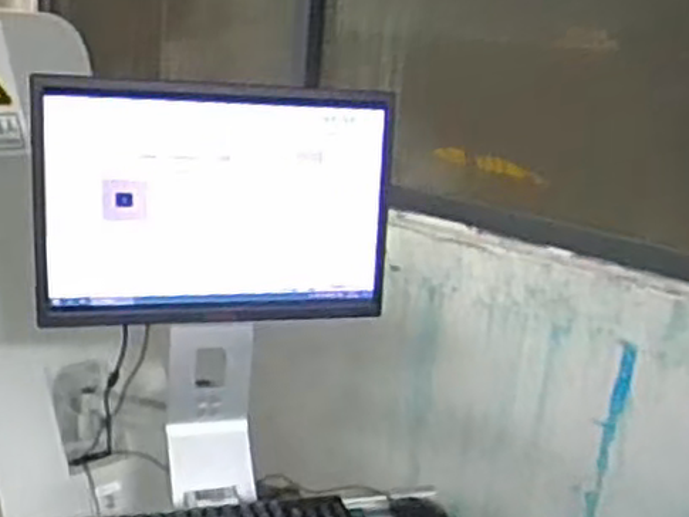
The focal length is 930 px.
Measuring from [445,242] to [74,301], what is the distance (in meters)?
0.964

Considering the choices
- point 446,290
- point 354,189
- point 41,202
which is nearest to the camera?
point 41,202

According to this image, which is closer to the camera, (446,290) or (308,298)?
(308,298)

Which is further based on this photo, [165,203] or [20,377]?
[20,377]

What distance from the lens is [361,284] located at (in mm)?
1217

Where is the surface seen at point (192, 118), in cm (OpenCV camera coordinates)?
(-18.0, -16.4, 110.9)

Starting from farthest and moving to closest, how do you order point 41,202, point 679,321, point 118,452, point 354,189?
point 679,321, point 118,452, point 354,189, point 41,202

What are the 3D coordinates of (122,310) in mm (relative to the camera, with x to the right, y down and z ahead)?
(-272, 64, 1133)

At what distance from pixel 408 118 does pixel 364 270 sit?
42.46 inches

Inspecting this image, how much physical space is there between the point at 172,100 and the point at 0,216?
0.355 meters

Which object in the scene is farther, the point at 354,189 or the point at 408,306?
the point at 408,306

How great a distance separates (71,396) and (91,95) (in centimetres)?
46.8

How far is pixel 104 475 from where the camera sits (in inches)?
51.94

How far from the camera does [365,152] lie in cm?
116.9

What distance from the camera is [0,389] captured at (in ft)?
4.079

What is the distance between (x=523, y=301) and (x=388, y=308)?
31.7 cm

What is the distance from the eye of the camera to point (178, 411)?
122.8 centimetres

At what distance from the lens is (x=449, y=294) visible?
1.872 m

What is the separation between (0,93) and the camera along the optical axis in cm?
132.6

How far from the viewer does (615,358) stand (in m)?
1.643

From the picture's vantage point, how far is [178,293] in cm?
114.9

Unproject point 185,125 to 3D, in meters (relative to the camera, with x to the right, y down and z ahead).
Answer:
(-0.188, -0.156, 1.107)

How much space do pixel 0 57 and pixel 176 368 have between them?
1.711 ft
